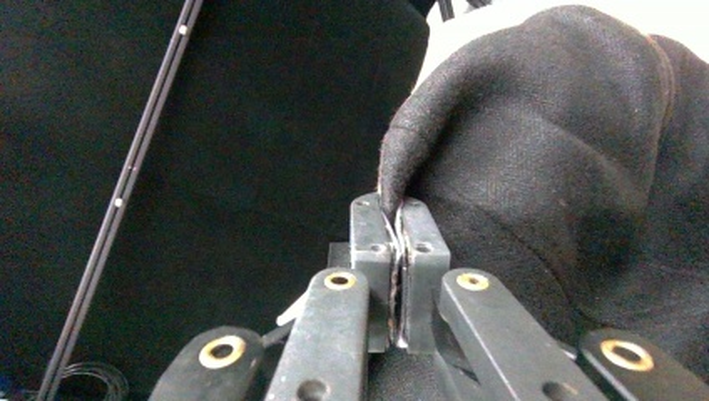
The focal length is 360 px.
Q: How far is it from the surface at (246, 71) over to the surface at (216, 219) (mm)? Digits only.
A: 482
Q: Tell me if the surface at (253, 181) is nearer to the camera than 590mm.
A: No
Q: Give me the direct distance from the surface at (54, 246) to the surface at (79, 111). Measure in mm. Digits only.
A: 376
